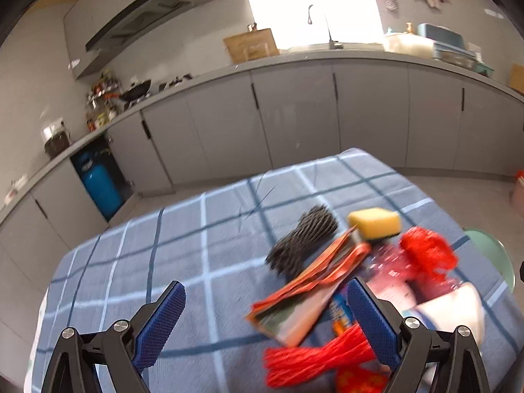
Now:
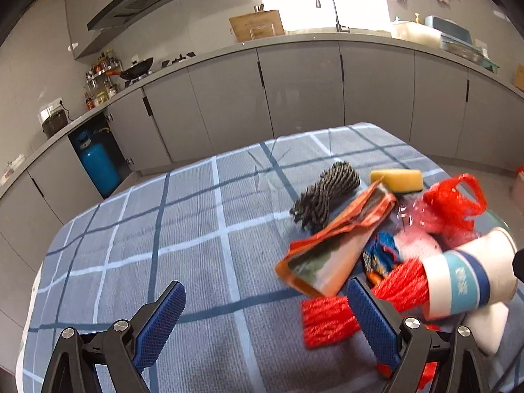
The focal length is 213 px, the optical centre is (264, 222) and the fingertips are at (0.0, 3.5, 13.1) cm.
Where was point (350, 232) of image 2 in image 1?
[313, 289]
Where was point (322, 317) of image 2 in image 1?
[279, 366]
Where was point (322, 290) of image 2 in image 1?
[284, 340]
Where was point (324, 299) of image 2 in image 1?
[285, 349]
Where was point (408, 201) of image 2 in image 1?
[384, 246]
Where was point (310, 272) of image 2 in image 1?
[275, 324]
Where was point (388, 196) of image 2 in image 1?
[359, 246]
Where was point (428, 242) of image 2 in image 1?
[399, 290]
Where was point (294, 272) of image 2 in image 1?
[260, 323]
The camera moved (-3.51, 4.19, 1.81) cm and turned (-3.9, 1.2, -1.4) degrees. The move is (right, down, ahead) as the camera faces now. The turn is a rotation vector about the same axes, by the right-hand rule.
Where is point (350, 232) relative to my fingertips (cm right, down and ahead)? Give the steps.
Same point in image 1: (313, 289)
Lens distortion: small
With the camera's turn undone = (313, 289) rotated by (3.9, -1.2, 1.4) degrees = (306, 274)
Disparity in x = 306 − 350 = -44 px
Pixels from centre = 306 − 264 = 42 px
Depth = (focal length × move right − pixels from centre × move ahead) / disparity = (213 × (-3.51) − 42 × 1.81) / (-44) = (-747.63 − 76.02) / (-44) = -823.65 / (-44) = 18.7 cm
Right of the camera ≈ 8.1 cm
Down from the camera ≈ 0.9 cm
Offset = (right, down, depth) − fingertips = (8.1, 0.9, 18.7) − (0.0, 3.5, 13.1) = (8.1, -2.6, 5.6) cm
Between the fingers? no
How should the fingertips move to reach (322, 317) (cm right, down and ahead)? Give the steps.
Same point in image 1: (279, 366)
Lens distortion: large, but it has little effect on this depth
With the camera's turn undone = (279, 366) rotated by (3.9, -1.2, 1.4) degrees = (271, 346)
Disparity in x = 271 − 322 = -51 px
Pixels from centre = 271 − 264 = 7 px
Depth = (focal length × move right − pixels from centre × move ahead) / disparity = (213 × (-3.51) − 7 × 1.81) / (-51) = (-747.63 − 12.67) / (-51) = -760.3 / (-51) = 14.9 cm
Right of the camera ≈ 4.5 cm
Down from the camera ≈ 7.4 cm
Offset = (right, down, depth) − fingertips = (4.5, 7.4, 14.9) − (0.0, 3.5, 13.1) = (4.5, 3.9, 1.8) cm
Between the fingers? no
